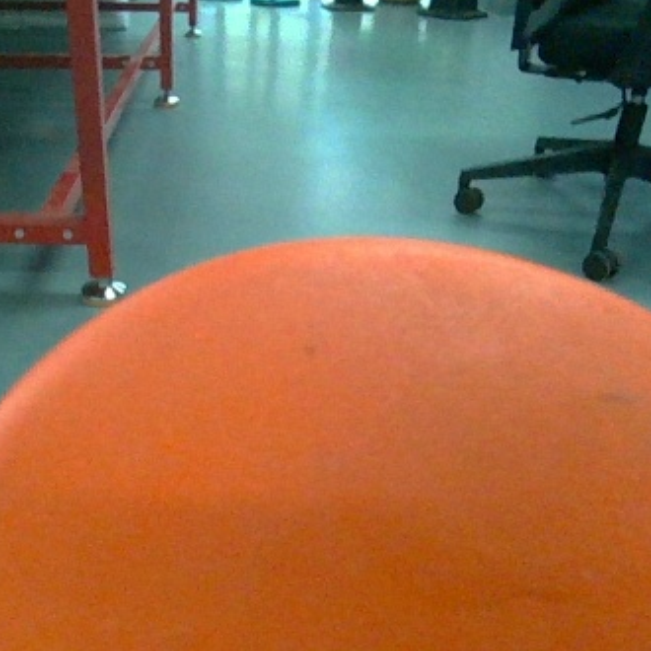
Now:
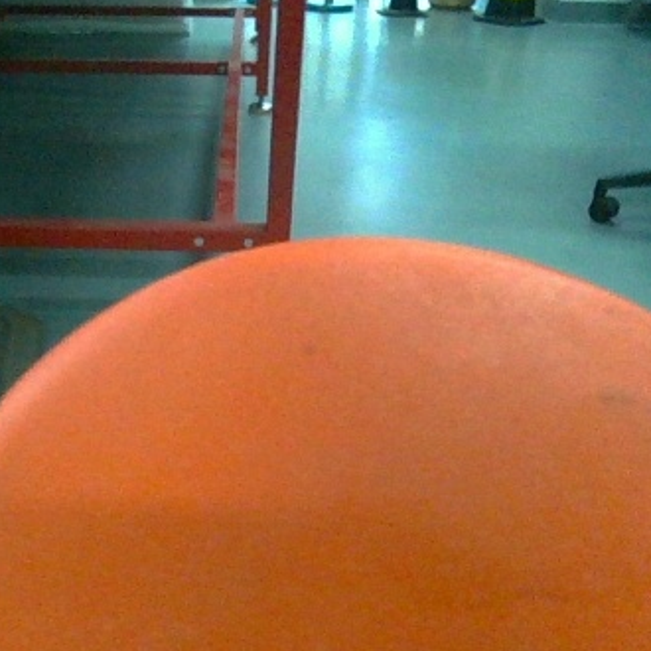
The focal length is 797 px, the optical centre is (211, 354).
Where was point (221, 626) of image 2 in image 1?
moved
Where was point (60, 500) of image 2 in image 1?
moved
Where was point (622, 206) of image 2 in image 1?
[487, 197]
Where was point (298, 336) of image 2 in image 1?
moved
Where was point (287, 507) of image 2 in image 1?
moved
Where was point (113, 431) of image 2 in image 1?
moved
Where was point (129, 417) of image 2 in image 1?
moved
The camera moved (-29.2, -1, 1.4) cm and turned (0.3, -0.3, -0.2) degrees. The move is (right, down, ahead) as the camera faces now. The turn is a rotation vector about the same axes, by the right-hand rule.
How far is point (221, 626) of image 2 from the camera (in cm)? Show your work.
In image 1: it moved, so can't triangulate
Estimated depth ≈ 6.6 cm
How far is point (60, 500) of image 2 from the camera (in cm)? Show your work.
In image 1: it moved, so can't triangulate
Estimated depth ≈ 7.3 cm
